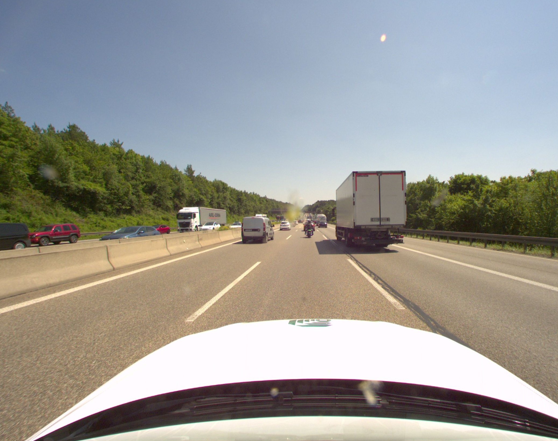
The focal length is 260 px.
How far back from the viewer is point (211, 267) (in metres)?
9.22

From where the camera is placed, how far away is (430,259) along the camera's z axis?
9.57 meters

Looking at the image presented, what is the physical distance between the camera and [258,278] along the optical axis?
7.14m

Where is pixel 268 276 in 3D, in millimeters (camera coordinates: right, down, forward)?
(-244, 1517, 7208)

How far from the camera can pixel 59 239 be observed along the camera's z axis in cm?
2492

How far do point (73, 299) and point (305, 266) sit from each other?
19.0 feet

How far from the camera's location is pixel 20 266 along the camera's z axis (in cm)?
660

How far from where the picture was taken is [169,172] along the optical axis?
242 feet

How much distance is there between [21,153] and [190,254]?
36.8 meters

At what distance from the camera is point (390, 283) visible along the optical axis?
19.8 feet

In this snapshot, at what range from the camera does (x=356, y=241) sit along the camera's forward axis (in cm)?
1248

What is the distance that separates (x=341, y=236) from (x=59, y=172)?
42415mm

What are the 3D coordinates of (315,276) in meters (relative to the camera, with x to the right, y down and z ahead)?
(1.04, 1.51, 7.13)

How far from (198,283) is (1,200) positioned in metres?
38.1

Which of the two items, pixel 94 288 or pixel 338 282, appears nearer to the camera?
pixel 338 282

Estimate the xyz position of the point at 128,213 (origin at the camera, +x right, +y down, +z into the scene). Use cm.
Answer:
(-2886, -137, 5460)

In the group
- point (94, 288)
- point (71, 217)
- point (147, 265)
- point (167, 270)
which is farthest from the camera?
point (71, 217)

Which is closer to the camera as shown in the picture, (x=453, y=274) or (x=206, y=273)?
(x=453, y=274)

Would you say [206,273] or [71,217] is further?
[71,217]

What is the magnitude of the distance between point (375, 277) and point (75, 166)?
5008 cm

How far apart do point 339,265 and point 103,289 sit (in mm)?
6401

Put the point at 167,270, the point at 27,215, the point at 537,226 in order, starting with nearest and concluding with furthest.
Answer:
the point at 167,270 → the point at 537,226 → the point at 27,215

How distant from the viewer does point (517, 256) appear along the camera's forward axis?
960 cm
